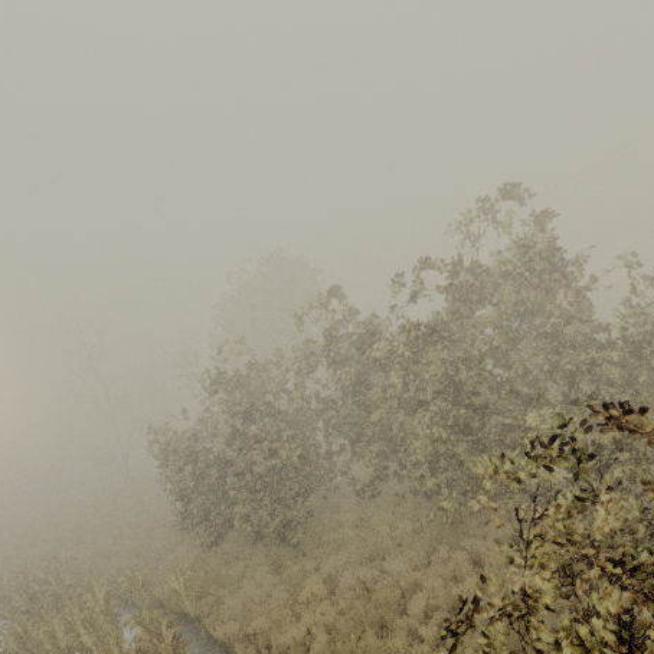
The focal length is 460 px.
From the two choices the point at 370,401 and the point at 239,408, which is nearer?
the point at 370,401

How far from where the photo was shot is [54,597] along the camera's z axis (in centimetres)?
1379

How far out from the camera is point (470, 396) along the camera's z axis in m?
10.8

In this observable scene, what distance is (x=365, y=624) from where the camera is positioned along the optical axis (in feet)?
29.5

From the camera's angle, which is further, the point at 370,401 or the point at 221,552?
the point at 221,552

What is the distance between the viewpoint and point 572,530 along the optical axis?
12.5ft

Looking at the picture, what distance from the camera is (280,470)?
14.5 metres

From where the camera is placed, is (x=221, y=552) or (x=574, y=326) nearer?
(x=574, y=326)

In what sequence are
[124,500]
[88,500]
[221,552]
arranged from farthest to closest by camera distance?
[88,500] → [124,500] → [221,552]

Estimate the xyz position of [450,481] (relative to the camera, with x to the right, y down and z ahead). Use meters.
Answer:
(3.02, 3.91, 11.49)

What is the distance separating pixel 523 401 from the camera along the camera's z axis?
1205cm

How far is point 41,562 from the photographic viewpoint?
22.2 meters

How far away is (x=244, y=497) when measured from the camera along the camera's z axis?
13.7 m

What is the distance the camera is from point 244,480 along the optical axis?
14.5 m

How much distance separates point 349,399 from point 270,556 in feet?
18.1

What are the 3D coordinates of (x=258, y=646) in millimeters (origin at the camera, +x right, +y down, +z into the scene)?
(-1524, 7073, 9607)

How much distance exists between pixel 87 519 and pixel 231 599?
79.4 feet

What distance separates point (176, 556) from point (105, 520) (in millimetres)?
14074

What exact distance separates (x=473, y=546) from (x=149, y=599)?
9.81m

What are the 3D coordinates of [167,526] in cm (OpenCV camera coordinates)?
(-755, 950, 2063)

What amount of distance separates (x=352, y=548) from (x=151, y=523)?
48.8 ft

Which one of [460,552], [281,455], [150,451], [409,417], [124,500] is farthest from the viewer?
[124,500]
